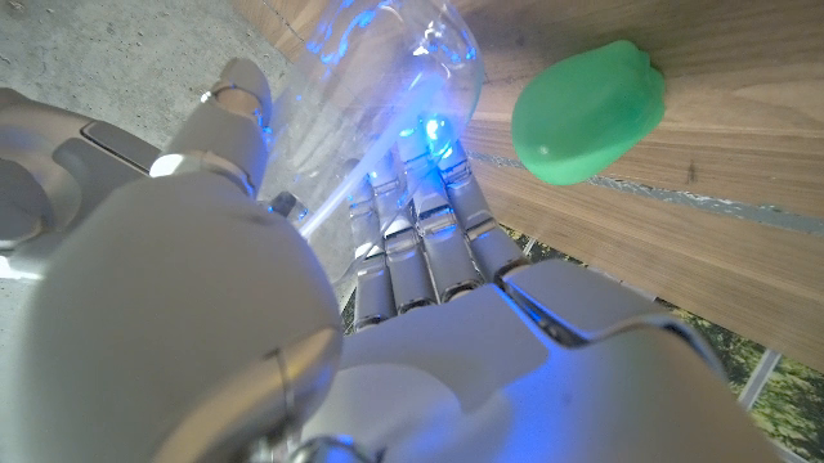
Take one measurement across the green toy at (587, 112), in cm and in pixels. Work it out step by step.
Actual span ≈ 6.3 cm
Edge pixels: (552, 65), (620, 156)
Apparent span = √((620 − 552)² + (156 − 65)²) = 114 px
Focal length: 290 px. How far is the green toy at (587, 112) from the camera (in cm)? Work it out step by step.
Distance = focal length × actual span / apparent span = 290 × 6.3 / 114 = 16.0 cm
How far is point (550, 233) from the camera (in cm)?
49.0
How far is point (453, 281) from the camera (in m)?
0.106
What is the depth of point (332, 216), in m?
0.138
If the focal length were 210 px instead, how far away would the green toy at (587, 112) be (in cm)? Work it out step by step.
Distance = focal length × actual span / apparent span = 210 × 6.3 / 114 = 11.6 cm
